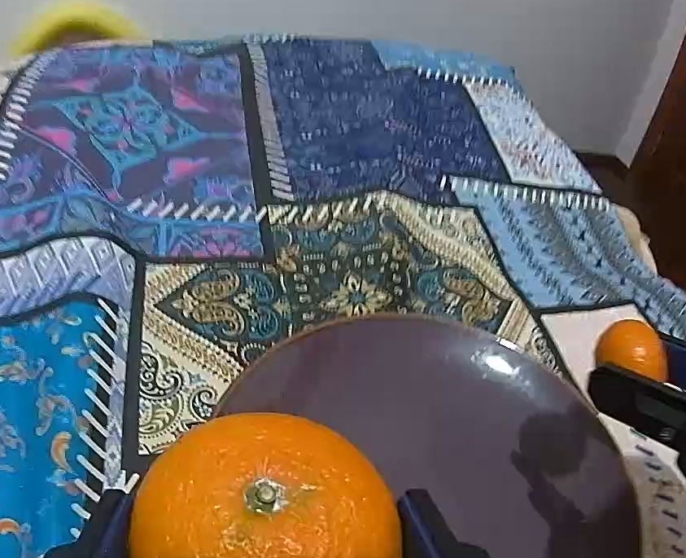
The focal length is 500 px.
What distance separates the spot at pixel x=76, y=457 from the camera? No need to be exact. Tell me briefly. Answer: In this image, the depth of the spot at pixel x=76, y=457 is roughly 0.16 meters.
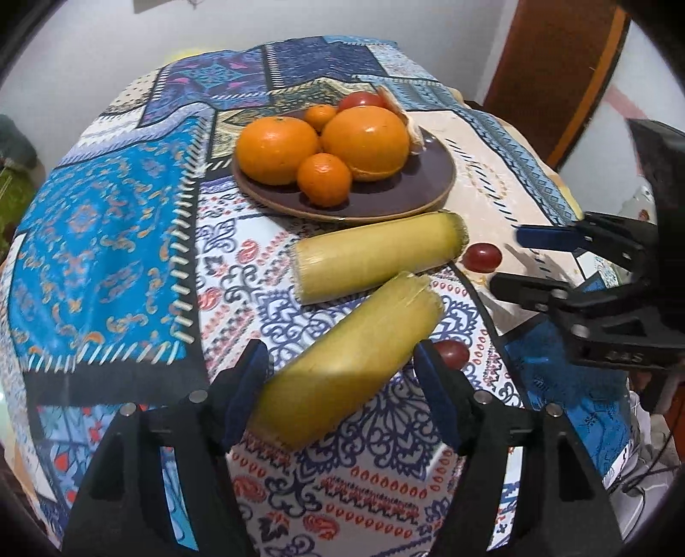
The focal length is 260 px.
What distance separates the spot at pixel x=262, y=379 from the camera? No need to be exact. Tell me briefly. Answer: In this image, the depth of the spot at pixel x=262, y=379 is roughly 0.10 meters.
